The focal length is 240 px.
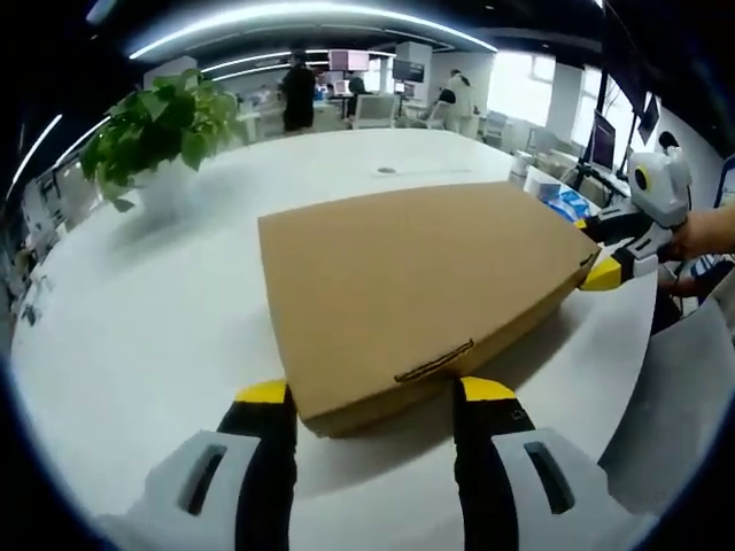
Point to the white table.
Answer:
(149, 333)

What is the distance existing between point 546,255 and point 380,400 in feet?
0.502

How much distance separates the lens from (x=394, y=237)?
0.490ft

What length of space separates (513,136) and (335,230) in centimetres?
527.4

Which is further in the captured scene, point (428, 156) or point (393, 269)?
point (428, 156)

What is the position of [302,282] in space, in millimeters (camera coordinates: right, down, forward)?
(-37, 5, 119)

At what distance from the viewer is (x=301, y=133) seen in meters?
2.325

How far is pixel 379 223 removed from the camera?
6.31 inches

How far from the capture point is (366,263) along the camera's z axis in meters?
0.130

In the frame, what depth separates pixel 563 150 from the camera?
9.893 ft

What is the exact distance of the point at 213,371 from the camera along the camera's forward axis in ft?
0.536

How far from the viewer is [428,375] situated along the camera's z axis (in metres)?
0.094

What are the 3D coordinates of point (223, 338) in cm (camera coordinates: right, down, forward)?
(-14.4, 6.1, 18.9)

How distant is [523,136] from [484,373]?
5254mm

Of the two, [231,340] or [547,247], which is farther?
[231,340]

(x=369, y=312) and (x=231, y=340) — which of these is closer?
(x=369, y=312)

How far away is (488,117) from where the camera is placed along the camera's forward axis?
3.560 metres

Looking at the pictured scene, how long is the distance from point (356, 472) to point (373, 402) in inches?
3.50
